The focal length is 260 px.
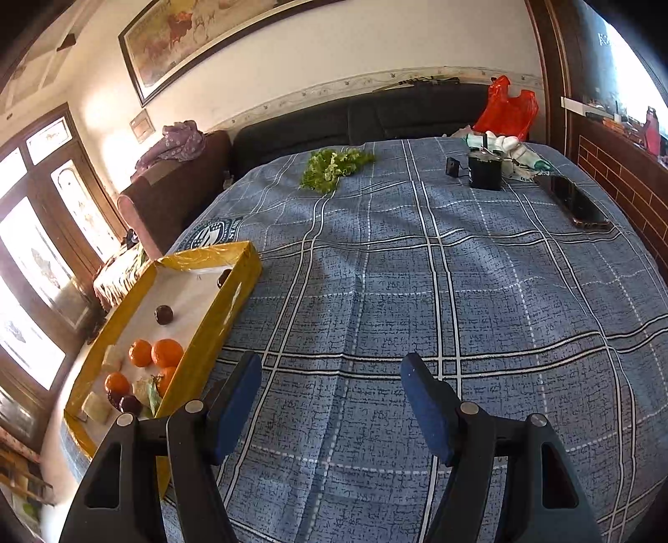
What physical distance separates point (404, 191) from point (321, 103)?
1.460 m

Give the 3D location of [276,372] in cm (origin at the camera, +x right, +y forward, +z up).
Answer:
(-4.8, 21.4, -7.4)

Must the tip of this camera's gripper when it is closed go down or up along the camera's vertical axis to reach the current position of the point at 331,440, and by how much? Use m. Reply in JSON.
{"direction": "down", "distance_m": 0.071}

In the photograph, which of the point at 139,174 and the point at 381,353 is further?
the point at 139,174

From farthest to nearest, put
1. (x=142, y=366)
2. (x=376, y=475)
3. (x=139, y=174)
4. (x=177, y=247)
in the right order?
(x=139, y=174) > (x=177, y=247) > (x=142, y=366) > (x=376, y=475)

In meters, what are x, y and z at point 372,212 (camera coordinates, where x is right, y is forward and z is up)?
(0.059, 0.345, 0.106)

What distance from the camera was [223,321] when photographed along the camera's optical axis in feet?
0.816

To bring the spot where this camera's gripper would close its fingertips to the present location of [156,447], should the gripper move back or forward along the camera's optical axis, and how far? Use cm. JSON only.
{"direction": "back", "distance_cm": 7.3}

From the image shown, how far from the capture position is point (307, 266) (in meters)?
0.305

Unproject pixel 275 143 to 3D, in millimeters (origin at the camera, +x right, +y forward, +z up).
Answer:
(-348, 1412, 911)

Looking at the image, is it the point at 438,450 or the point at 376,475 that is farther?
the point at 376,475

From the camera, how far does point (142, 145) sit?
5.686 feet

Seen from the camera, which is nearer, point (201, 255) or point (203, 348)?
point (203, 348)

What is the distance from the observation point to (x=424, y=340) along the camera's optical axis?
19.5 centimetres

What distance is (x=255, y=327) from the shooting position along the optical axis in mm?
258

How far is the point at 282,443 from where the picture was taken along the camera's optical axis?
16.6cm

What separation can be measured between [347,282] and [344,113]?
4.542 feet

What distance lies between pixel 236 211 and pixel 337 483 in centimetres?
51.0

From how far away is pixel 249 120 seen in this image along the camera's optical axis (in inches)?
60.08

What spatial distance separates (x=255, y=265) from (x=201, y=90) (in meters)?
2.043

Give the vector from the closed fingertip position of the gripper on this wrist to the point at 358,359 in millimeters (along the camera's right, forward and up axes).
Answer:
(21, 72, -21)

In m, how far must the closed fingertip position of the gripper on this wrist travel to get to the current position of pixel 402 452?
0.086

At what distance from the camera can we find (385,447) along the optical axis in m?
0.146

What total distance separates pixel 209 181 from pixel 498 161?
1.633 metres

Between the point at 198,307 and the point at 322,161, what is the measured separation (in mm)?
394

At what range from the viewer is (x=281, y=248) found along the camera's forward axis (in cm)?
34.3

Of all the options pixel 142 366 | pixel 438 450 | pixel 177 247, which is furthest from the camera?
pixel 177 247
